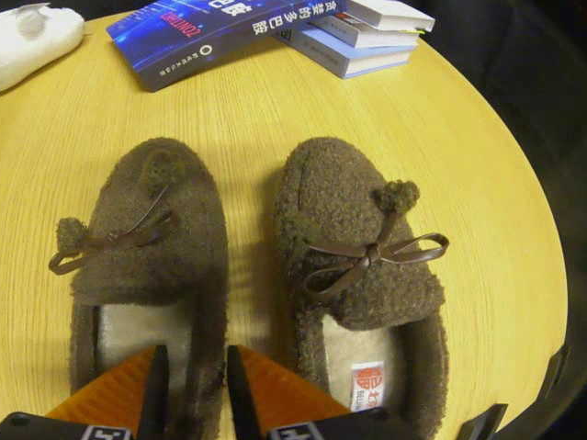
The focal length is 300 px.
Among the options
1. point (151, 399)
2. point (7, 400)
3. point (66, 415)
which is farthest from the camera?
point (7, 400)

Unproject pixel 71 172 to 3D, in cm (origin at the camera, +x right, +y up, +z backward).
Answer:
(-18.2, 5.0, -20.0)

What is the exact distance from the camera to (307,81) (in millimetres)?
277

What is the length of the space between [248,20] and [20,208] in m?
0.290

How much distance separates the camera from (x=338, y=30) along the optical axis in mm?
268

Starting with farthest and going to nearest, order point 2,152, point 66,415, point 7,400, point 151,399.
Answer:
point 2,152 → point 7,400 → point 151,399 → point 66,415

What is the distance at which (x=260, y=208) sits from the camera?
8.28 inches

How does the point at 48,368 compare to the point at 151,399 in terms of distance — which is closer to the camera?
the point at 151,399

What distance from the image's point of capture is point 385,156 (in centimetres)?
25.0

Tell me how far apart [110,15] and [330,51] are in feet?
1.391

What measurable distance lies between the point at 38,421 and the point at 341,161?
7.43 inches

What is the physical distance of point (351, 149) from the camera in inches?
6.95

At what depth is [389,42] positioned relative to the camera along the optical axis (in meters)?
0.283

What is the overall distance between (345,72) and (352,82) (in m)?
0.015

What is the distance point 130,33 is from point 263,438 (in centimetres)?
39.3

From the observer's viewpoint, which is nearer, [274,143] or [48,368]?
[48,368]

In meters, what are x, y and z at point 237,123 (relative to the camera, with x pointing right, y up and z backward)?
(-0.043, 0.093, -0.239)

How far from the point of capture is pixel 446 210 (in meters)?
0.238

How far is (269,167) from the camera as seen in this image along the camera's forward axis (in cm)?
22.5

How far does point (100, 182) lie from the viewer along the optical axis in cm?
20.0

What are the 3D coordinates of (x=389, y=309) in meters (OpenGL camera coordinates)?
(0.042, -0.040, -0.116)

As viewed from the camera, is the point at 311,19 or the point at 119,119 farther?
the point at 311,19
